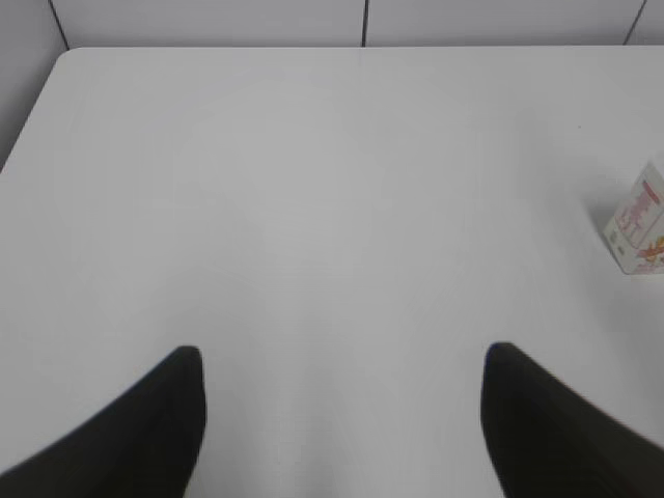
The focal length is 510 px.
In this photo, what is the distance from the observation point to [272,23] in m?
0.703

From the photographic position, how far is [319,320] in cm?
41.3

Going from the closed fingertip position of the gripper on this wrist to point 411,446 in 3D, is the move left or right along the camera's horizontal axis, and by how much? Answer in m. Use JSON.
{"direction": "right", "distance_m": 0.051}

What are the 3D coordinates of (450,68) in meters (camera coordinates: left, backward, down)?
(-0.157, -0.678, -0.215)

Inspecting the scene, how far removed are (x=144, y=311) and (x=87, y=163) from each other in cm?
20.3

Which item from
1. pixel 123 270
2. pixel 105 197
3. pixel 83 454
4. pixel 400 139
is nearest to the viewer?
pixel 83 454

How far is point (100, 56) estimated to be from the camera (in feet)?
2.180

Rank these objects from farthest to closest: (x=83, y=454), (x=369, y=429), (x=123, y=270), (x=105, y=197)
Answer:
1. (x=105, y=197)
2. (x=123, y=270)
3. (x=369, y=429)
4. (x=83, y=454)

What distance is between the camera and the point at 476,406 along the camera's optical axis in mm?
371

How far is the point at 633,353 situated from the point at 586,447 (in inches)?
15.32

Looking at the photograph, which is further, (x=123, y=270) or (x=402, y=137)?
(x=402, y=137)

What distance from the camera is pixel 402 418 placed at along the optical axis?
0.363 metres

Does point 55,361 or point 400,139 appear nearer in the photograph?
point 55,361

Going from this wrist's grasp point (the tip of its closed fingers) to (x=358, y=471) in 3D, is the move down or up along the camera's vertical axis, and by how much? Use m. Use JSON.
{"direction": "down", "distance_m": 0.122}

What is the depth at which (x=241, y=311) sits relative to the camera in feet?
1.362

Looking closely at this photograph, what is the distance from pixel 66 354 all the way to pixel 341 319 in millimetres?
210

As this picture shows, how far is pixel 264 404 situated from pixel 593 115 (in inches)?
20.26

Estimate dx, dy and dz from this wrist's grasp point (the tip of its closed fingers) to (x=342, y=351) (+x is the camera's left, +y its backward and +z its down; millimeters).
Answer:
(-6, -276, 57)

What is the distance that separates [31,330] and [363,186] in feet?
1.038

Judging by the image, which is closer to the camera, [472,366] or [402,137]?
[472,366]

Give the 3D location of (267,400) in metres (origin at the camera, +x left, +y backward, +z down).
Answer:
(0.047, -0.367, 0.121)

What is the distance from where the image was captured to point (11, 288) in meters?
0.422

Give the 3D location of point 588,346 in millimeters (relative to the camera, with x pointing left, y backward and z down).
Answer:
(-203, -408, 90)

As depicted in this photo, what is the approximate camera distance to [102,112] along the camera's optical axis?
586 millimetres

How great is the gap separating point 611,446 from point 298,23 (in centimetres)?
71.0

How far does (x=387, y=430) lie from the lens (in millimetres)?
357

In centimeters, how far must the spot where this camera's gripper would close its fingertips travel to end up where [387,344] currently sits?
28.9
